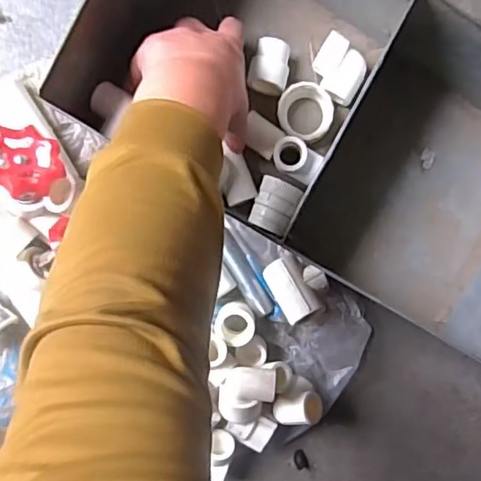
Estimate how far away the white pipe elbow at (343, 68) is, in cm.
47.9
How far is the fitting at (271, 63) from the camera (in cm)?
47.9
